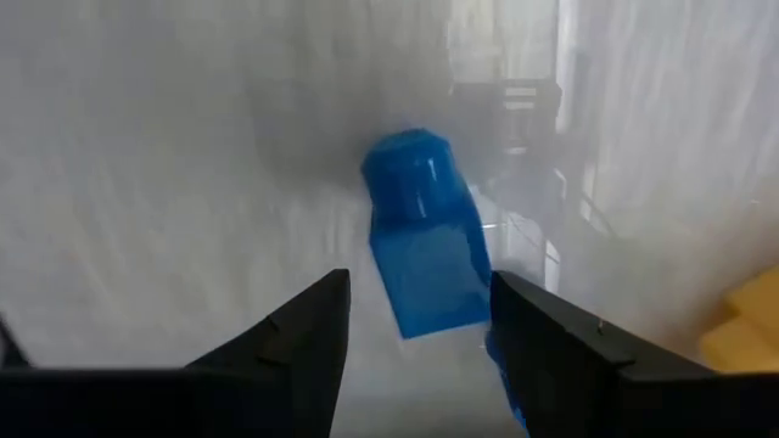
**What advance is still needed to bring the fingertips level with the blue block at (419, 248) (m)? Digits only.**
0.012

**In the image from the wrist camera, what shift lines the gripper up on the blue block at (419, 248) (m)? Digits only. Count right and up as positive.**
-0.001, 0.006

